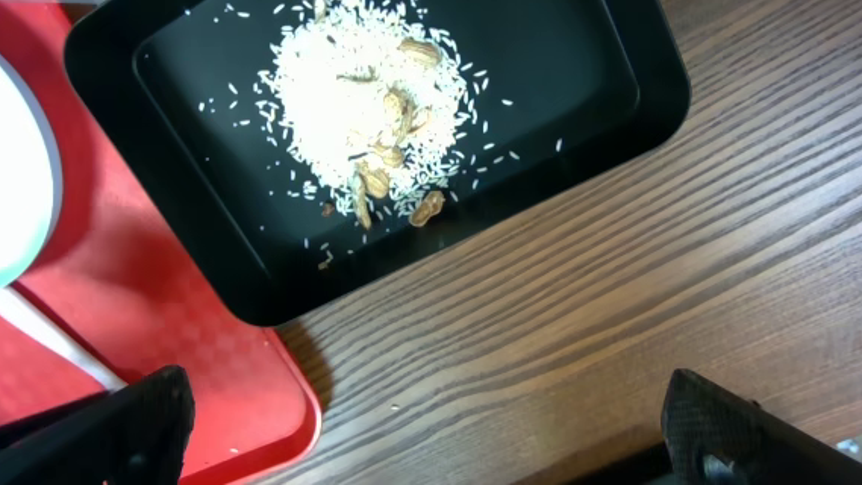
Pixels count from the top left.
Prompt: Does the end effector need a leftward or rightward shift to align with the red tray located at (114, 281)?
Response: My answer: left.

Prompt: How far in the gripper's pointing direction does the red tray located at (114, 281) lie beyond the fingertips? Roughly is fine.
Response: 20 centimetres from the fingertips.

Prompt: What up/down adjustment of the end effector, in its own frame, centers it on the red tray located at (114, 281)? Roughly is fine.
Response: Shift 11 centimetres down.

